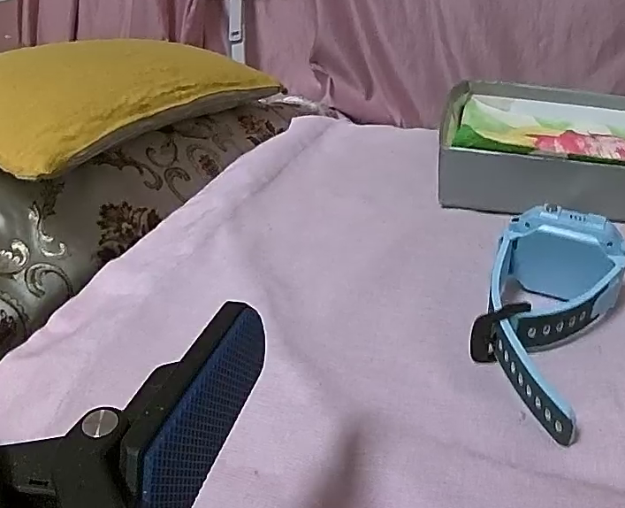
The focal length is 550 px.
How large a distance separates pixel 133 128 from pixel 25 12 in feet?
4.98

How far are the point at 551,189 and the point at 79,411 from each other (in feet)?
0.86

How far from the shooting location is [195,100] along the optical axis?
2.429 feet

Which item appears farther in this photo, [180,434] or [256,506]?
[256,506]

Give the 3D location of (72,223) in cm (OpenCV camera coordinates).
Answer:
(-27.0, -2.2, 56.5)

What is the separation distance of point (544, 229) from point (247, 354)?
5.81 inches

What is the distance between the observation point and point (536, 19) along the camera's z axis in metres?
1.16

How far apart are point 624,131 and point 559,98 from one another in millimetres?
75

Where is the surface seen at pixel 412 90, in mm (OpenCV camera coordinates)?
(254, -423, 1351)

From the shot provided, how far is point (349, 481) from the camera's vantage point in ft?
0.50

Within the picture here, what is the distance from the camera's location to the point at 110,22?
1.57 meters

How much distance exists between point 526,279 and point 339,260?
8.9 cm

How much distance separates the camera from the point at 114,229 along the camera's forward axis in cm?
59.8

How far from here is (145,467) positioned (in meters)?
0.08

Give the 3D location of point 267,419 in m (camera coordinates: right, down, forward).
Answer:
(-0.017, 0.055, 0.177)

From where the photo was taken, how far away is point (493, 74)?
1264 mm

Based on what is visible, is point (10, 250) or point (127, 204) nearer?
point (10, 250)

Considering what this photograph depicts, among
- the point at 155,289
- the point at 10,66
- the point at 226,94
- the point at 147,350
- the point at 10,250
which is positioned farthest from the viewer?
the point at 226,94

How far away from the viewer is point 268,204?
1.052ft

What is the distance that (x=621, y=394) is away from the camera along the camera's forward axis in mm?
170

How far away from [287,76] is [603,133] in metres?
1.11

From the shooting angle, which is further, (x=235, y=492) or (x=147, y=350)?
(x=147, y=350)

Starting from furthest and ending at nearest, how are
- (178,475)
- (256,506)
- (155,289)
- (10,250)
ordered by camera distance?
(10,250)
(155,289)
(256,506)
(178,475)
